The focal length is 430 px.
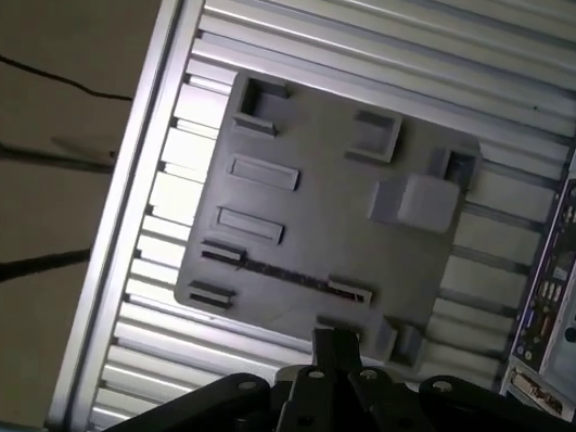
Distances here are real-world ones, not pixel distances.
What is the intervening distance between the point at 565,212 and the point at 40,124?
1.270 metres

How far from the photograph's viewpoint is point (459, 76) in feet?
1.193

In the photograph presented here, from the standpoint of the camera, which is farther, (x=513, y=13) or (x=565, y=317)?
(x=513, y=13)

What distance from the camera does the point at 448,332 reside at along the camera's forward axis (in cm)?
37.2

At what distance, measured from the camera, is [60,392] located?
380 millimetres

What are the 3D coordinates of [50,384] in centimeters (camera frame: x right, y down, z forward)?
(-66.5, 47.3, 120.8)

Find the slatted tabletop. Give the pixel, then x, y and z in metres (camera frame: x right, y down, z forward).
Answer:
(407, 37), at (0.103, -0.153, 0.364)

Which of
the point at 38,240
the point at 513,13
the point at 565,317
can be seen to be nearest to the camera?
the point at 565,317

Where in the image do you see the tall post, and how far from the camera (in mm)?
(418, 200), 225 mm

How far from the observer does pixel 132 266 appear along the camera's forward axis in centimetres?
37.7

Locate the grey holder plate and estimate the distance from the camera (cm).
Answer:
(327, 204), 36.2 cm

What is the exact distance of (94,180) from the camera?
1.186 meters

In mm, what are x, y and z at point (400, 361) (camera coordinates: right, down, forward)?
(91, 117, 341)

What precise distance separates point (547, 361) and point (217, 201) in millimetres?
284

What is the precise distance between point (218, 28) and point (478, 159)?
241 mm

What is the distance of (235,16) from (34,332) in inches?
46.17

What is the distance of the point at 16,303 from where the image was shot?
119.5cm

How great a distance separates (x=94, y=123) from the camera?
3.883 feet

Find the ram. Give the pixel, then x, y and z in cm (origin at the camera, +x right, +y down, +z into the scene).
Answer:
(276, 272), at (-1.0, 4.8, 36.5)

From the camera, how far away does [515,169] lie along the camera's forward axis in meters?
0.365
